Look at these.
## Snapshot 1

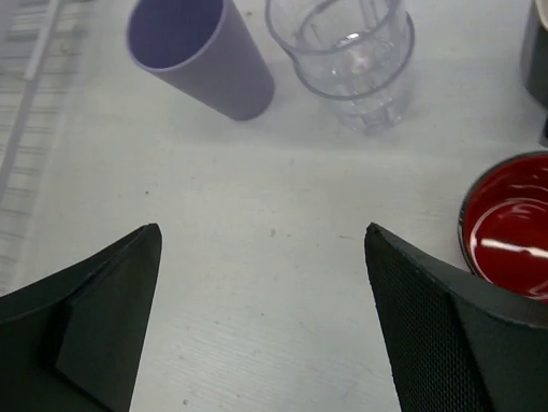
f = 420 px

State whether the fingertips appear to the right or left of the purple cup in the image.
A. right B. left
A. right
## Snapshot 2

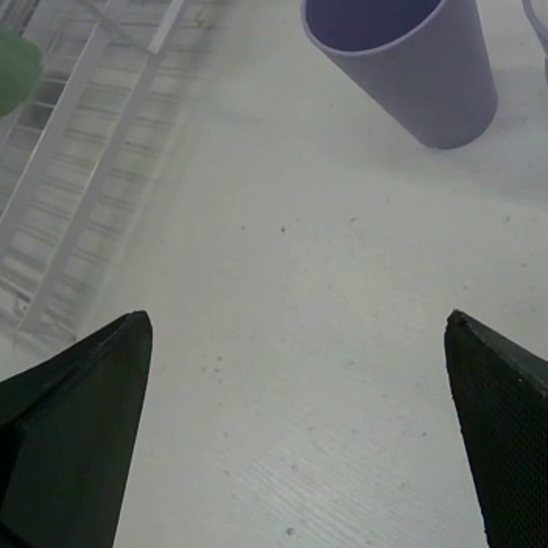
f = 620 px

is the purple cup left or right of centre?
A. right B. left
A. right
